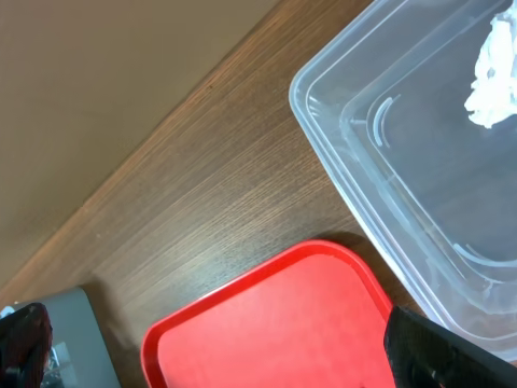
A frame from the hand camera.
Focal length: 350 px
The tub at column 382, row 162 stays put; if you carried the white tissue at column 506, row 59 there, would you move it right or left across the image? left
With respect to the picture, does the white tissue at column 506, row 59 head down or up to reach the tub at column 382, row 162? down
